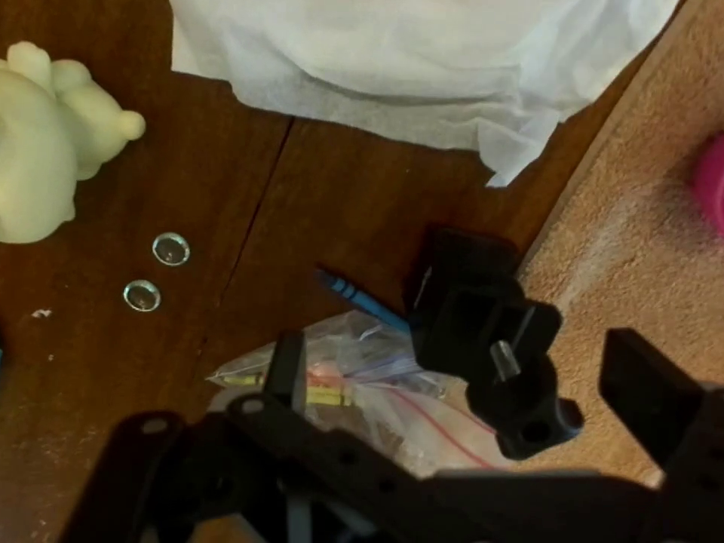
Query: what depth is pixel <605, 178> at
No need to be exact.
Result: Close to 271 mm.
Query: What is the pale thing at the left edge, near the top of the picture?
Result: It is a cream-coloured figurine with smooth, rounded parts, partly cut off by the edge of the picture.
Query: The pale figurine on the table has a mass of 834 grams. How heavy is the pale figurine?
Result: The pale figurine has a mass of 834 grams.
Query: Where along the depth axis is the white sheet at <409, 69>, counting from the camera? No need to be exact.
Result: About 240 mm from the camera.
Query: what is distance of pixel <446, 189> to the camera
No need to be exact.
Result: 282 mm.
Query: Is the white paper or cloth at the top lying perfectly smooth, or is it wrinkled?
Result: It is wrinkled, with creases and a ragged-looking lower edge.
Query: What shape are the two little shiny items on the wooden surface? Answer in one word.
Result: Round.
